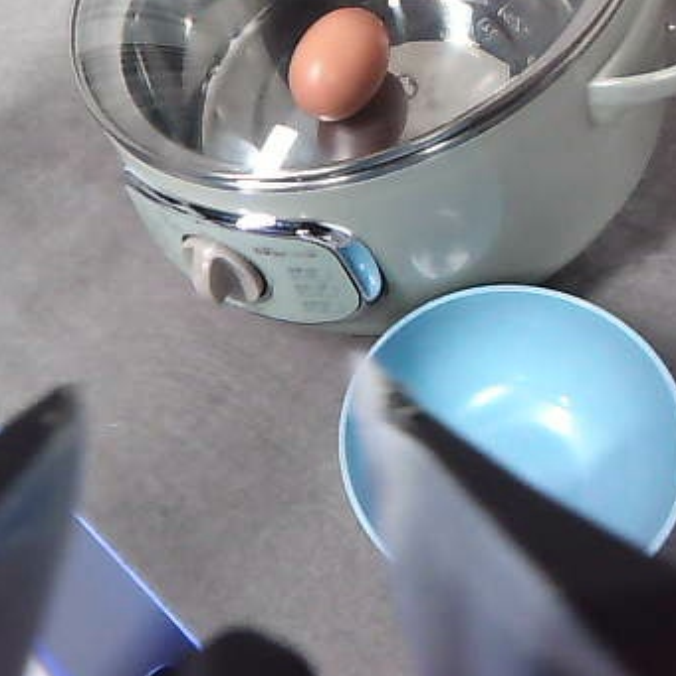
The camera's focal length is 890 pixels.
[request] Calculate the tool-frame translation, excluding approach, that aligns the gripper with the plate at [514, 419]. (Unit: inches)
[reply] Shift 4.6 inches right and 5.3 inches down.
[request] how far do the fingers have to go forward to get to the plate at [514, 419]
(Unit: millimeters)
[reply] It's 199 millimeters.
